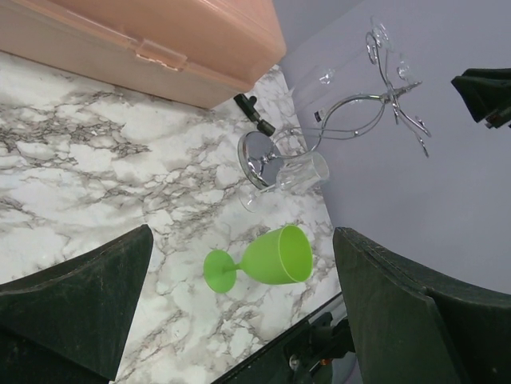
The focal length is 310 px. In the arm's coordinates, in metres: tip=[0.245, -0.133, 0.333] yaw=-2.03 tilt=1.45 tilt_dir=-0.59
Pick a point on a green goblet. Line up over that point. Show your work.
Green goblet: at (277, 258)
Going straight down, the gripper lands at: (37, 312)
Offset right in the picture ≈ 0.219 m
Offset up in the picture ≈ 0.078 m
Picture right, in the arm's axes = (cos(yaw), sin(yaw)) = (cos(-2.03), sin(-2.03)) = (-0.443, -0.896)
Picture up, in the arm's axes = (-sin(yaw), cos(yaw)) = (0.896, -0.443)
Move = offset right · picture right + offset up · picture up = 0.219 · (-0.443, -0.896) + 0.078 · (0.896, -0.443) = (-0.027, -0.231) m
New position = tip + move = (0.245, -0.133) + (-0.027, -0.231) = (0.218, -0.364) m
Distance to move = √((-0.027)² + (-0.231)²) = 0.233 m
Lined up before moving (within 0.02 m)? 0.233 ≥ 0.02, so no
